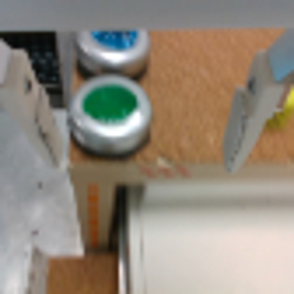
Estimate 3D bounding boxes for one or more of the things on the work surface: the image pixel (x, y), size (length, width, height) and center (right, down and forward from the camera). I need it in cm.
- silver tin with green top: [110, 113]; [7.4, 6.2, 3.9]; [-2.6, -2.6, 31.2] cm

